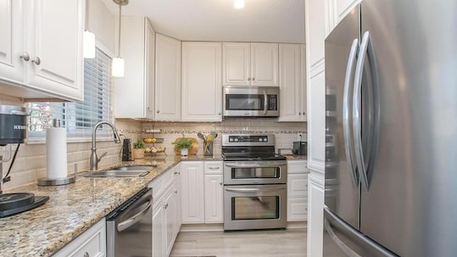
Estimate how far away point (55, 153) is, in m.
1.34
